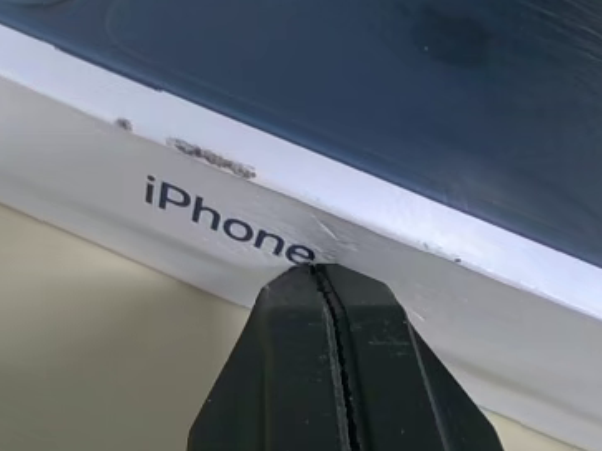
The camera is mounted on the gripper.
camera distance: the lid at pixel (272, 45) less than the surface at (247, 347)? No
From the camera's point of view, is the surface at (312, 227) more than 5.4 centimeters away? Yes
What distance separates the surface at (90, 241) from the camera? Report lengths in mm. Close to 116 millimeters.
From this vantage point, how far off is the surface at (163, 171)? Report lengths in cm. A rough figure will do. About 9 centimeters from the camera.
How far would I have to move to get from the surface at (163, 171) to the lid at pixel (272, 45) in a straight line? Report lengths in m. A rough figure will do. Close to 0.03 meters.
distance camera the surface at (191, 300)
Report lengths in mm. I'd say 119 millimeters.
